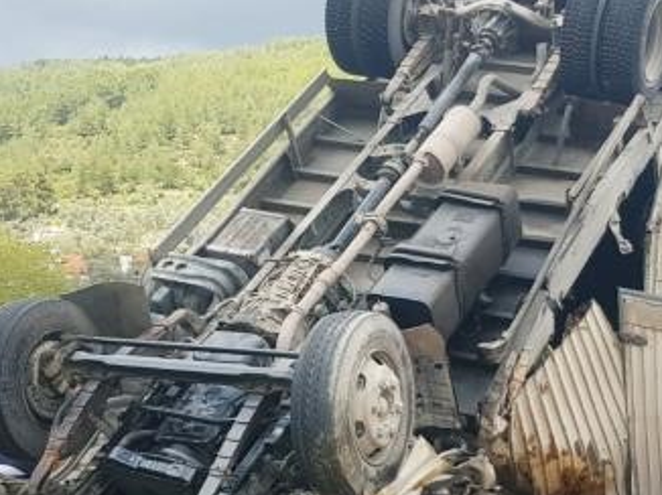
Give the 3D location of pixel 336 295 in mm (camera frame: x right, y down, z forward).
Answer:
(22, 200, 5486)

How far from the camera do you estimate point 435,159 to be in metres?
5.98

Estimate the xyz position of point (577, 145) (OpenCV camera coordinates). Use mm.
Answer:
(1277, -530, 6795)

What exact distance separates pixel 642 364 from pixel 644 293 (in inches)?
16.5

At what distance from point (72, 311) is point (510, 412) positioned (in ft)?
5.87

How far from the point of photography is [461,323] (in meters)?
5.56

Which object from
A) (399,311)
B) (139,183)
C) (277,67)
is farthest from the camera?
(277,67)

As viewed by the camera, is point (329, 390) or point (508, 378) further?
point (508, 378)

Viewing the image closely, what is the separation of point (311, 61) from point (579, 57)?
209 ft

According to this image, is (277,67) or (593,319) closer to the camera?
(593,319)

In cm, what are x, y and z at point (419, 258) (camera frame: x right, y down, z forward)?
(36, 5, 531)

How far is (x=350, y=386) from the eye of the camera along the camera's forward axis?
4.28 m

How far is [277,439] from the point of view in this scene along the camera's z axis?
453 cm

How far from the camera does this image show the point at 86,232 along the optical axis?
46.9 meters

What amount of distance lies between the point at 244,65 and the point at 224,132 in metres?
13.4

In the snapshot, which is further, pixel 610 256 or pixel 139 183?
pixel 139 183

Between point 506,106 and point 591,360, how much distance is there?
4.96ft

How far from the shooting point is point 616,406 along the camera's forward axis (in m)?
5.71

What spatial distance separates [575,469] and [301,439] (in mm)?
1692

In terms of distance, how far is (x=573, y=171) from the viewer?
646cm

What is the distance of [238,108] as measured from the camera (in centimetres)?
6149

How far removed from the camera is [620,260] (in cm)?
671

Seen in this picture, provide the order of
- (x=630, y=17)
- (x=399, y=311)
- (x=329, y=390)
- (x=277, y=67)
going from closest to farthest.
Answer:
(x=329, y=390) < (x=399, y=311) < (x=630, y=17) < (x=277, y=67)
